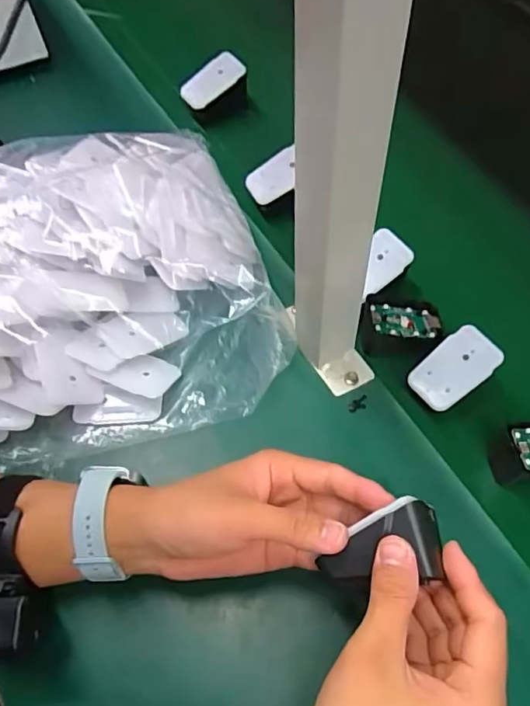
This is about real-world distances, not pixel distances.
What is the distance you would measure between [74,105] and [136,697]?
2.152 ft

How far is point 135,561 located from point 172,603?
0.061 metres

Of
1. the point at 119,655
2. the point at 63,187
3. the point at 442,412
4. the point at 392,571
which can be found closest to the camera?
the point at 392,571

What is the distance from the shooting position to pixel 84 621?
339mm

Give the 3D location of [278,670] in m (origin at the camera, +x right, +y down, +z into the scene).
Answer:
(0.009, 0.216, 0.314)

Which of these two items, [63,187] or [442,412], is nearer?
[442,412]

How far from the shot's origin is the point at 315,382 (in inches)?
17.17

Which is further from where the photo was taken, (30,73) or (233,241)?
(30,73)

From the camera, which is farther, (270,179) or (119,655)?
(270,179)

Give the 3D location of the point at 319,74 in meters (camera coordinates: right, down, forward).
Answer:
(0.062, -0.268, 0.617)

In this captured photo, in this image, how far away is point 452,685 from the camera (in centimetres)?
20.4

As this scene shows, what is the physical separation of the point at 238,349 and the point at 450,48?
1.720ft

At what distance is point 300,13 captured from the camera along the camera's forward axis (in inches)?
24.22

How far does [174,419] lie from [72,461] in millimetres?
83

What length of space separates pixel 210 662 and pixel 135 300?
297 millimetres

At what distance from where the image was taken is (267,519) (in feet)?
0.891

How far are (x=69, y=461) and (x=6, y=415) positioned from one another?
5.9cm

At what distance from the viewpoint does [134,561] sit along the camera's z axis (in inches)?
12.34

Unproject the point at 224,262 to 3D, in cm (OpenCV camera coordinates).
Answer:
(-3.1, -6.6, 49.2)

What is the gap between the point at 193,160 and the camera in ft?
1.791

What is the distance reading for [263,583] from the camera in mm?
349

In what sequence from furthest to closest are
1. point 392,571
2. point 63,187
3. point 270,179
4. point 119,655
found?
point 270,179 → point 63,187 → point 119,655 → point 392,571

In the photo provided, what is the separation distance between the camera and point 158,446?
418mm
